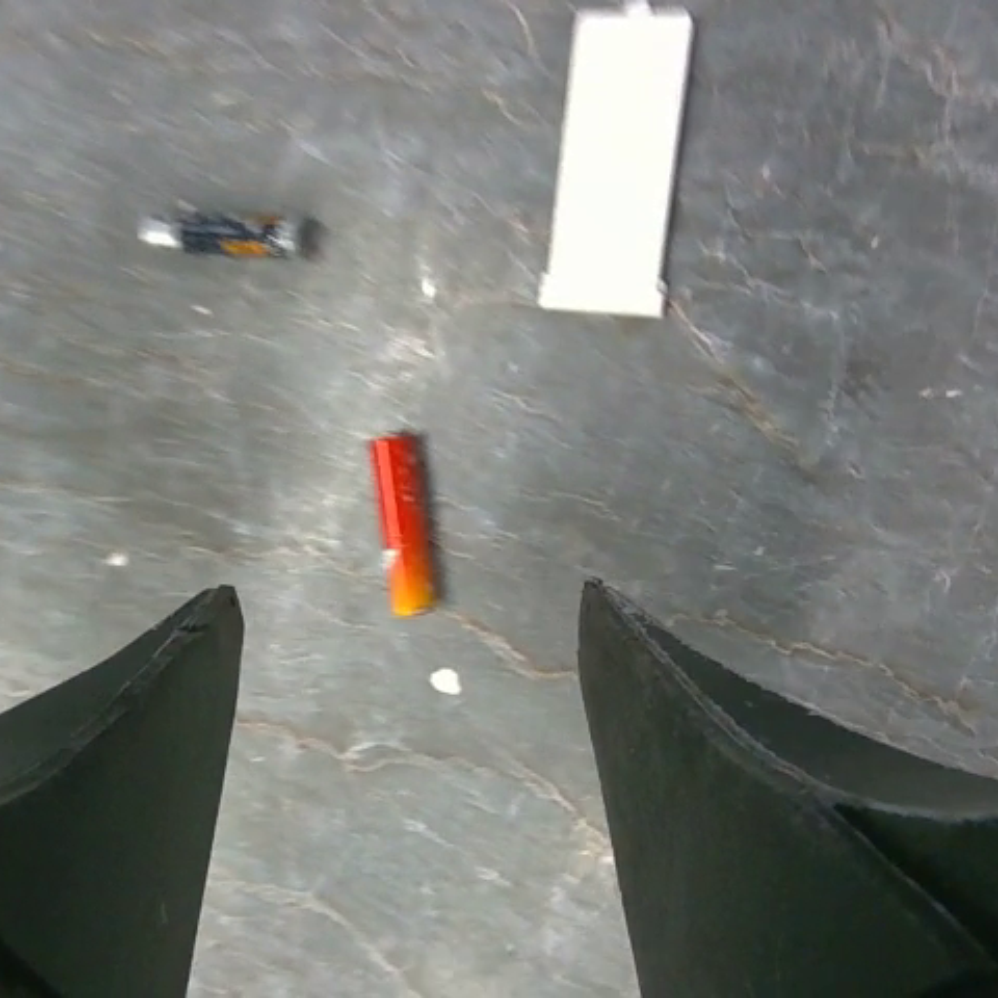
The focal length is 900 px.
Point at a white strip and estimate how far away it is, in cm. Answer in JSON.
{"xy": [631, 42], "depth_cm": 18.7}
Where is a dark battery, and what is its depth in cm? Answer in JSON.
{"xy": [208, 233], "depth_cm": 21.8}
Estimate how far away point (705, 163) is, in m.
0.188
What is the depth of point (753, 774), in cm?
7.2
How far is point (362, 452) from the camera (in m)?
0.222
